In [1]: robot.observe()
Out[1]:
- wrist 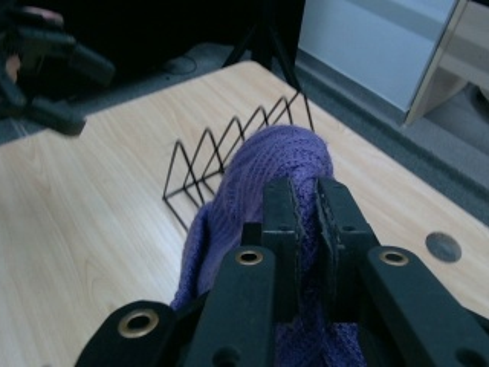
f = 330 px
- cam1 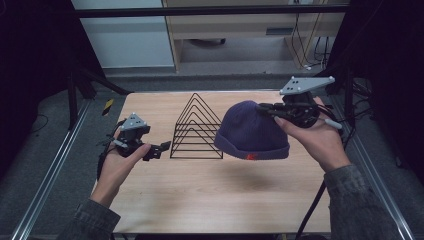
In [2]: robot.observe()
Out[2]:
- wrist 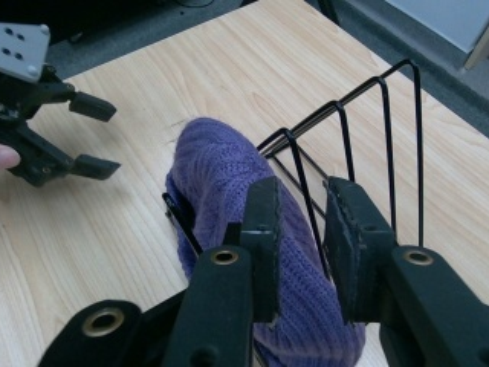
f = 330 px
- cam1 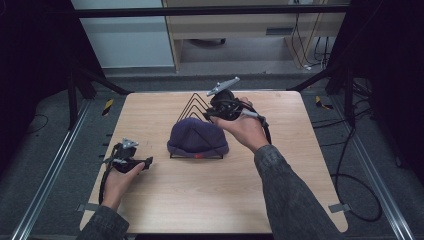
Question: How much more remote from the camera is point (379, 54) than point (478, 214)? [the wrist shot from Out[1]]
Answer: 29.4 cm.

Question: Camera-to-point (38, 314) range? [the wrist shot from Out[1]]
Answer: 38.5 cm.

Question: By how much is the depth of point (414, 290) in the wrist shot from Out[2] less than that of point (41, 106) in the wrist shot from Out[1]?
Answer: 22.2 cm.

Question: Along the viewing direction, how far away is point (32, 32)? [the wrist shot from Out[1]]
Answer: 31.9 cm.

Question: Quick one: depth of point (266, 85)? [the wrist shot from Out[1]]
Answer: 68.7 cm.

